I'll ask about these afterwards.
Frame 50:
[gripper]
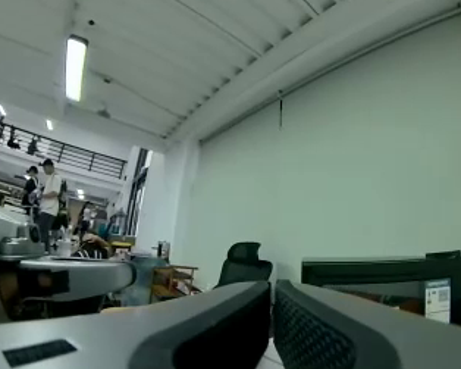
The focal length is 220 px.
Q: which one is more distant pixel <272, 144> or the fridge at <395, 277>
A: Of pixel <272, 144> and the fridge at <395, 277>, the one sitting further away is pixel <272, 144>.
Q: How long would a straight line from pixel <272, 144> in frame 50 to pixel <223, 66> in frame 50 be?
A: Pixel <272, 144> in frame 50 and pixel <223, 66> in frame 50 are 111cm apart.
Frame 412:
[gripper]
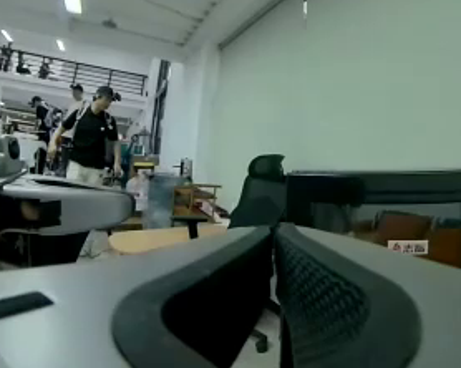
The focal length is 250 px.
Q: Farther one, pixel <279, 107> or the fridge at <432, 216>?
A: Of pixel <279, 107> and the fridge at <432, 216>, the one farther from the camera is pixel <279, 107>.
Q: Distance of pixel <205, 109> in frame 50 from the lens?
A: The camera's distance to pixel <205, 109> in frame 50 comes out to 303cm.
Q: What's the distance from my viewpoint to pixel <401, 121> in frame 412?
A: In camera coordinates, pixel <401, 121> in frame 412 has a depth of 104cm.
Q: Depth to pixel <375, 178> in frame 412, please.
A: Along the camera's viewing axis, pixel <375, 178> in frame 412 is 33cm out.
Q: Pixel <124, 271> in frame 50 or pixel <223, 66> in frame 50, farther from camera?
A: As for pixel <124, 271> in frame 50 and pixel <223, 66> in frame 50, the farther away is pixel <223, 66> in frame 50.
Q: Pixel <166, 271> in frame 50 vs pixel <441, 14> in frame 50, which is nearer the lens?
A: Between pixel <166, 271> in frame 50 and pixel <441, 14> in frame 50, the lens is nearest to pixel <441, 14> in frame 50.
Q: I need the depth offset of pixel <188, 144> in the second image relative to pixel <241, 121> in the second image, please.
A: Seen from the camera, pixel <188, 144> in the second image lies further off than pixel <241, 121> in the second image by about 98cm.
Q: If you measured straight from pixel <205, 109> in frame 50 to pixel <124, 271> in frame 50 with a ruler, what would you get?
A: The distance of pixel <205, 109> in frame 50 from pixel <124, 271> in frame 50 is about 307cm.
